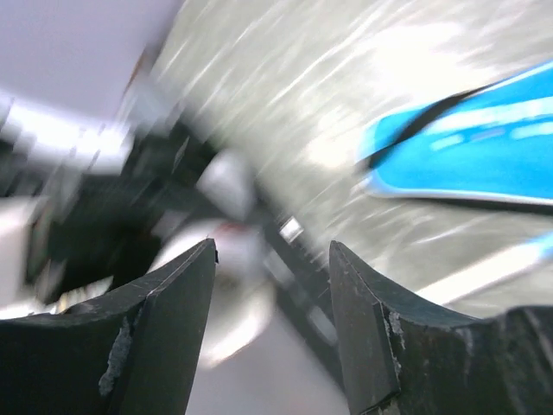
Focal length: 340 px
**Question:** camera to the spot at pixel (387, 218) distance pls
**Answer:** 43.0 centimetres

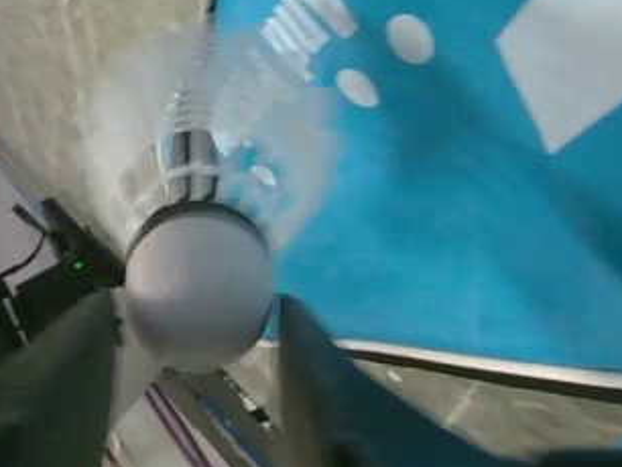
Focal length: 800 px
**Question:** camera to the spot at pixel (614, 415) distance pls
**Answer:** 21.4 centimetres

